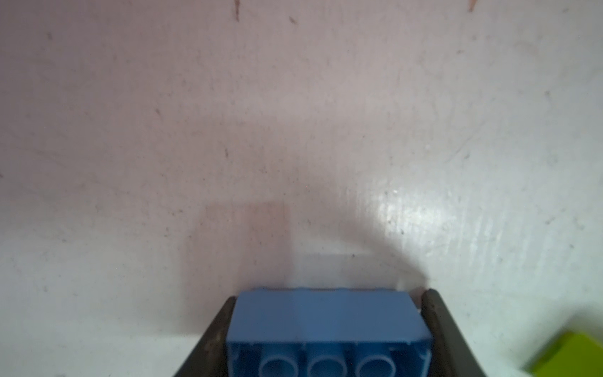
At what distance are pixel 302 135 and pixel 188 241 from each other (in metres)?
0.06

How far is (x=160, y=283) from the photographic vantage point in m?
0.10

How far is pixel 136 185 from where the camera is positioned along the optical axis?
8.3cm

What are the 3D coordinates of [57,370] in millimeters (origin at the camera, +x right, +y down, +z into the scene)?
(-110, 76, 110)

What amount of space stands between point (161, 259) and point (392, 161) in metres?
0.09

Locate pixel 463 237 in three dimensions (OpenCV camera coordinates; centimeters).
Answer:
(6.0, 1.7, 9.0)

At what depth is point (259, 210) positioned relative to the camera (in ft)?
0.28

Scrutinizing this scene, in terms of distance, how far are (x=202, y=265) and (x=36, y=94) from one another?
0.244 feet

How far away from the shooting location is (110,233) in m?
0.09

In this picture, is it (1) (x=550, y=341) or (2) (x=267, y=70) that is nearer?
(2) (x=267, y=70)

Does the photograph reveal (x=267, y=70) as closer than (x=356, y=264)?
Yes

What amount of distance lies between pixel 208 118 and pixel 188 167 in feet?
0.06

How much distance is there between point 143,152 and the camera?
0.08 meters

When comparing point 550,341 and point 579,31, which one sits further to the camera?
point 550,341

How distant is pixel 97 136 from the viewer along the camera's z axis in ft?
0.26

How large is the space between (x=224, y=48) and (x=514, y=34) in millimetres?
86

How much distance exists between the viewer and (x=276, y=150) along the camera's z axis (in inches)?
3.16

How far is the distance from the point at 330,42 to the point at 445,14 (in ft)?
0.11

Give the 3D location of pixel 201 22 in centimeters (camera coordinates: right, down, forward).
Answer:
(-3.0, -4.6, 6.8)

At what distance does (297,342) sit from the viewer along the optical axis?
0.249ft

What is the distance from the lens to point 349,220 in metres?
0.09
